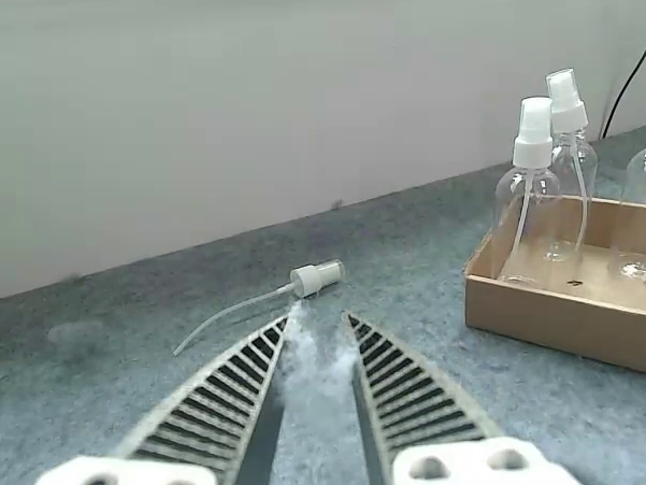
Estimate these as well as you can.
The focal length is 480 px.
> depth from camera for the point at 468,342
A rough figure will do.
It's roughly 13 inches from the lens.
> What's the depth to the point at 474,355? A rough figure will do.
The point at 474,355 sits about 12 inches away.
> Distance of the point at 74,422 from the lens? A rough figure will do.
12 inches or so.
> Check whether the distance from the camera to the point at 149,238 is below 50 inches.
Yes.
